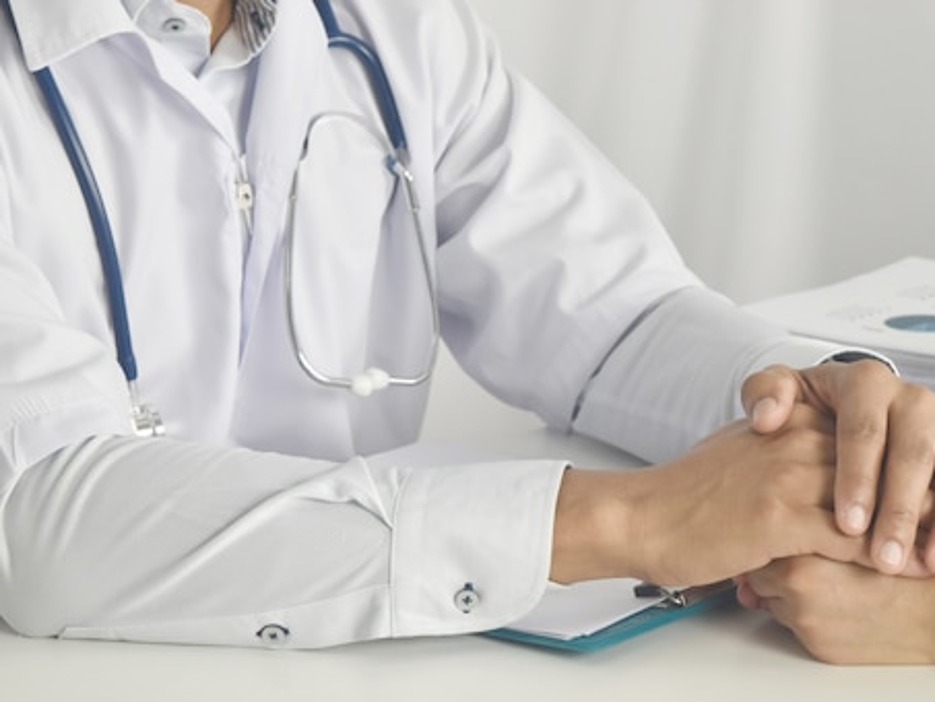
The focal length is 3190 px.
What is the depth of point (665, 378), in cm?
147.2
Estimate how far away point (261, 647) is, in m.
1.232
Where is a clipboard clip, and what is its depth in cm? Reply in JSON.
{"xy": [682, 593], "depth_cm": 125.9}
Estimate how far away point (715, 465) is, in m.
1.265
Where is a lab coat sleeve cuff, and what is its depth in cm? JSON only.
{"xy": [471, 546], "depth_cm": 122.3}
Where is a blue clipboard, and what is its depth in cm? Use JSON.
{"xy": [632, 622], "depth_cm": 123.0}
